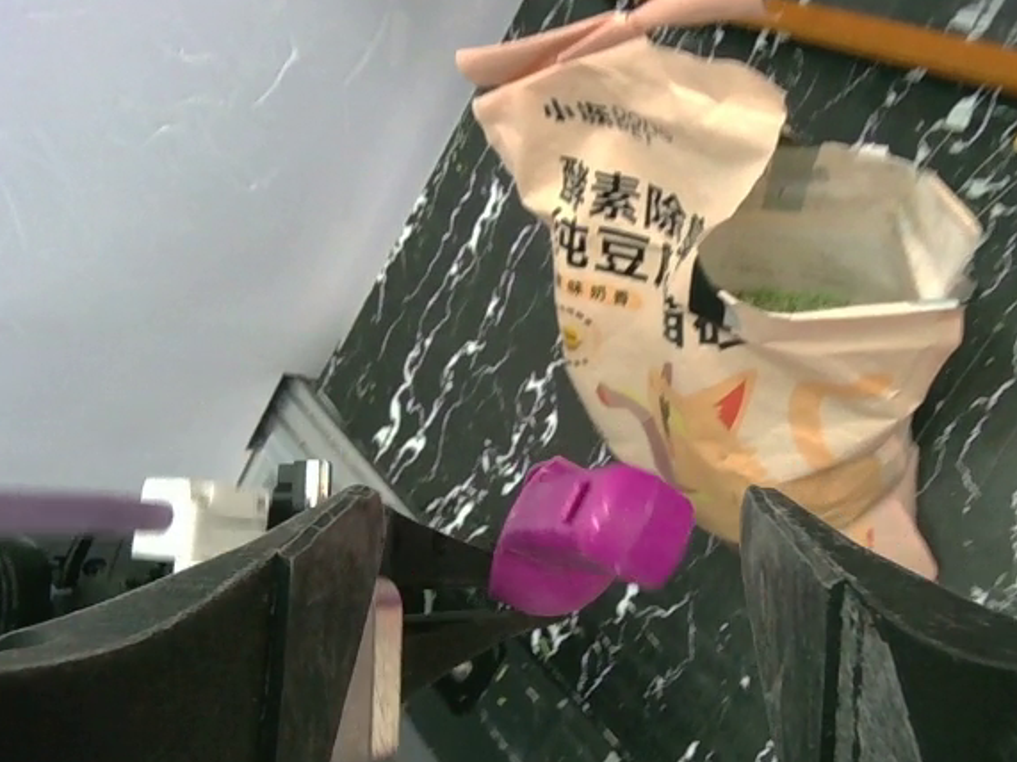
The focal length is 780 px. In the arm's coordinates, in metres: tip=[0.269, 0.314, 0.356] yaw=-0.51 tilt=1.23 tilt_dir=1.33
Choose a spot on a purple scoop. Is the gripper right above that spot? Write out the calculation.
Purple scoop: pixel (599, 520)
Spot straight below the gripper: (628, 516)
Offset right in the image ~ -0.006 m
Offset up in the image ~ 0.000 m
Image right, in the arm's axes = (cos(yaw), sin(yaw)) = (cos(-0.51), sin(-0.51)) = (0.873, -0.488)
Image up, in the arm's axes = (-sin(yaw), cos(yaw)) = (0.488, 0.873)
Move = offset right * image right + offset up * image up = -0.006 * (0.873, -0.488) + 0.000 * (0.488, 0.873) = (-0.005, 0.003) m
Goal = tip + move = (0.269, 0.314) + (-0.005, 0.003) = (0.264, 0.317) m
Distance to move = sqrt((-0.005)**2 + 0.003**2) = 0.006 m
Lined up (within 0.02 m)? 0.006 < 0.02, so yes
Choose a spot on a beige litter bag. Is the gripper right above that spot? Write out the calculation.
Beige litter bag: pixel (709, 221)
Spot straight below the gripper: (628, 516)
Offset right in the image ~ -0.034 m, after correcting for the viewing angle (in raw pixels, the point is right of the landing spot)
Offset up in the image ~ 0.134 m
Image right, in the arm's axes = (cos(yaw), sin(yaw)) = (cos(-0.51), sin(-0.51)) = (0.873, -0.488)
Image up, in the arm's axes = (-sin(yaw), cos(yaw)) = (0.488, 0.873)
Move = offset right * image right + offset up * image up = -0.034 * (0.873, -0.488) + 0.134 * (0.488, 0.873) = (0.036, 0.134) m
Goal = tip + move = (0.269, 0.314) + (0.036, 0.134) = (0.305, 0.448) m
Distance to move = sqrt(0.036**2 + 0.134**2) = 0.139 m
Lined up (within 0.02 m)? 0.139 >= 0.02, so no
